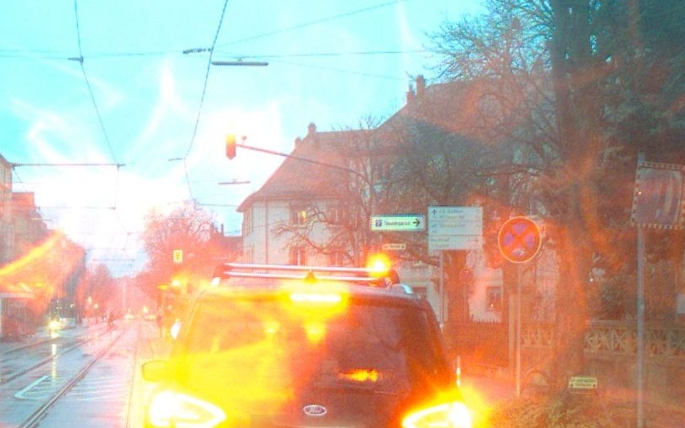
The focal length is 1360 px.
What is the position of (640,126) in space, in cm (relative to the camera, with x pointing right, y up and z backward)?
(459, 127, -2139)

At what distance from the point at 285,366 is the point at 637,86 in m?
17.0

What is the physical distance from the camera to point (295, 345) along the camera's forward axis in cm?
667

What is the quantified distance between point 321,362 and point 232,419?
1.70ft

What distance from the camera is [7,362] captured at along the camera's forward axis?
4764cm

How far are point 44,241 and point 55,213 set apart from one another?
1.08m

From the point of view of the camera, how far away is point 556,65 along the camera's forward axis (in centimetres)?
1632

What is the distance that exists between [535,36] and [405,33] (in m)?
18.8

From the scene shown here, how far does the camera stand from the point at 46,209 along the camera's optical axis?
48.3m

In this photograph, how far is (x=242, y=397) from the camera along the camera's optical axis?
21.8ft

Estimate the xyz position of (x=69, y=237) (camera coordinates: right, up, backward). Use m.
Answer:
(-9.80, -0.79, -48.25)

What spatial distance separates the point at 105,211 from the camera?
4844cm

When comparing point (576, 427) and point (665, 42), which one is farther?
point (665, 42)

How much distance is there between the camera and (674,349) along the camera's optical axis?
22717mm

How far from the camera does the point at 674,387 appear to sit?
22.6 m

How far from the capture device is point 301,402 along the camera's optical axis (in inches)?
261

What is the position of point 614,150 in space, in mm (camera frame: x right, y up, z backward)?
(4112, 906, -20984)

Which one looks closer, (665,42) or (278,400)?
(278,400)

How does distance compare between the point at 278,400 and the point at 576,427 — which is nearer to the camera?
the point at 278,400

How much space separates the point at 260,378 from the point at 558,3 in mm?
10201

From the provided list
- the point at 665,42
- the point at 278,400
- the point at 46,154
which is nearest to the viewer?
the point at 278,400

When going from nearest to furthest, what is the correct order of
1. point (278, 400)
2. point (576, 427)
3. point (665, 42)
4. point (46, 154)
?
1. point (278, 400)
2. point (576, 427)
3. point (665, 42)
4. point (46, 154)

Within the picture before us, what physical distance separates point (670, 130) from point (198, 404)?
15771 mm
